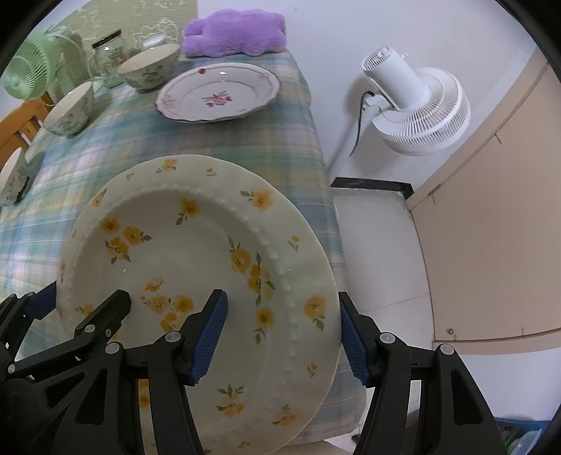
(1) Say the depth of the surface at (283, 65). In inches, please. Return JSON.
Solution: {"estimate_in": 12.5}
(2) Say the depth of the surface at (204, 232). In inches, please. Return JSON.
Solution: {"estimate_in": 4.8}
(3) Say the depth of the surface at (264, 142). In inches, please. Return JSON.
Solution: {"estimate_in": 9.3}
